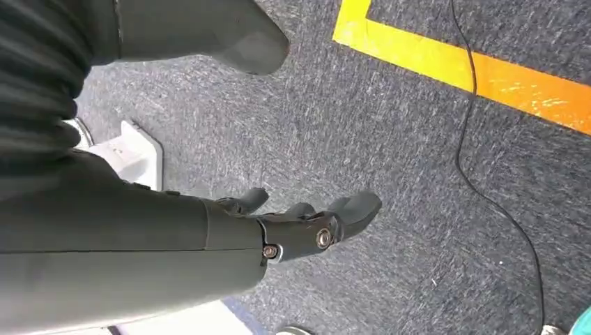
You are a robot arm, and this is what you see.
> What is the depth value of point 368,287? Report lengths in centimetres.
Somewhere near 80.0 centimetres.
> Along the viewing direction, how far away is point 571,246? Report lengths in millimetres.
508 millimetres.
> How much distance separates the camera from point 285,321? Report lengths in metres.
1.054 metres, roughly.
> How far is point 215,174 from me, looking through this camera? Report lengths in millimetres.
1046 millimetres or so.
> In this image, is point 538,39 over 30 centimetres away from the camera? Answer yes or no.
Yes.
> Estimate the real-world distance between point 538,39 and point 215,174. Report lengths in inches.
The distance is about 35.6 inches.
